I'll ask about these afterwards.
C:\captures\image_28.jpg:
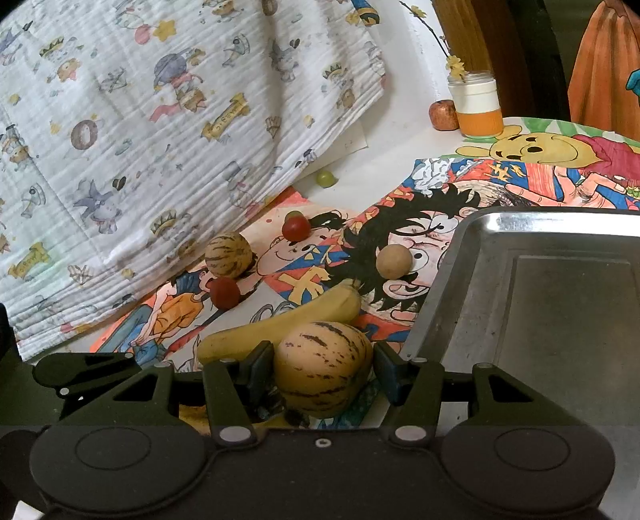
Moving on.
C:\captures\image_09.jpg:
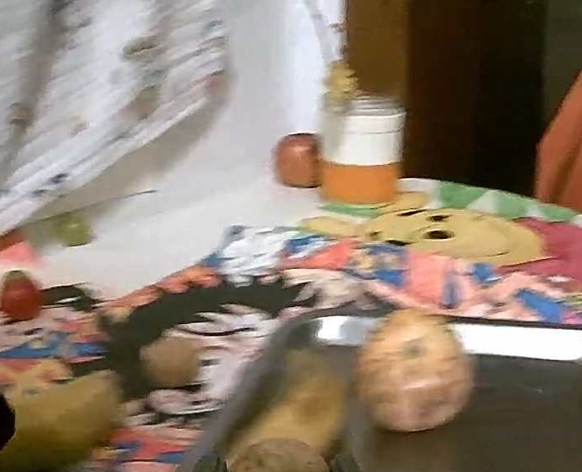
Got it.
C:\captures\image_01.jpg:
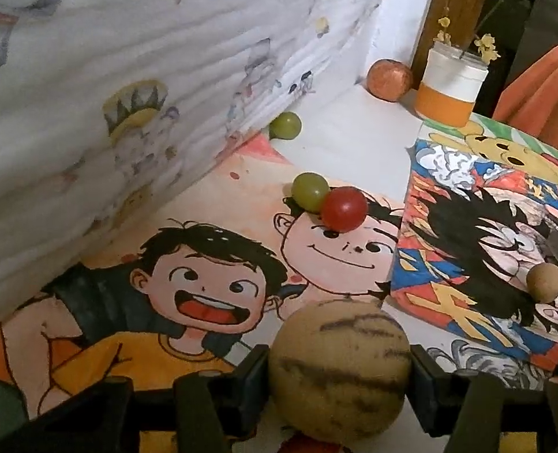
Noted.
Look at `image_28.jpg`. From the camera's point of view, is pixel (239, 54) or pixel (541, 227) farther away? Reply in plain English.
From the camera's viewpoint, the farther of pixel (541, 227) and pixel (239, 54) is pixel (239, 54).
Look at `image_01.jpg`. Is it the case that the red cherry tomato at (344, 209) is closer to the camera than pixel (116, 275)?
no
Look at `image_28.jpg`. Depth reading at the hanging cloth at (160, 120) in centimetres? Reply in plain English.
The camera is separated from the hanging cloth at (160, 120) by 26.6 centimeters.
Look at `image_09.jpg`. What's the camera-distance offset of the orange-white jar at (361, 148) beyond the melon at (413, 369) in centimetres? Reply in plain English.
Behind the melon at (413, 369), at a greater camera distance, sits the orange-white jar at (361, 148), by 33.7 centimeters.
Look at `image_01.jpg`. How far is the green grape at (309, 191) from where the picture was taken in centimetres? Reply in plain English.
From the lens, the green grape at (309, 191) is about 27.4 centimeters away.
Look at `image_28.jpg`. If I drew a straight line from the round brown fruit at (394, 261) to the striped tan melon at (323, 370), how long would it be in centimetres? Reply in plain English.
The round brown fruit at (394, 261) and the striped tan melon at (323, 370) sit about 12.5 centimeters from each other.
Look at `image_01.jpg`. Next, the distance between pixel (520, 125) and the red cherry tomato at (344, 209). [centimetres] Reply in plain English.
Pixel (520, 125) and the red cherry tomato at (344, 209) sit about 69.5 centimeters from each other.
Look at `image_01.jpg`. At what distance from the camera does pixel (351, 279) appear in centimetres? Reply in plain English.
Pixel (351, 279) sits 23.0 centimeters from the camera.
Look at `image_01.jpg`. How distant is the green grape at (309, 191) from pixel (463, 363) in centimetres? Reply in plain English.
In the real scene, pixel (463, 363) and the green grape at (309, 191) are separated by 14.3 centimeters, point to point.
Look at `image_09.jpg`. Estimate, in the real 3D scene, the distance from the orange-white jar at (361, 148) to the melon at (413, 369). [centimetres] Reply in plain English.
A string stretched from the orange-white jar at (361, 148) to the melon at (413, 369) would measure 36.5 centimeters.
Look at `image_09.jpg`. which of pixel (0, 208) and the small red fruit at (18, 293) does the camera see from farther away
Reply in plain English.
Comparing how far pixel (0, 208) and the small red fruit at (18, 293) are from the camera, the farther is pixel (0, 208).
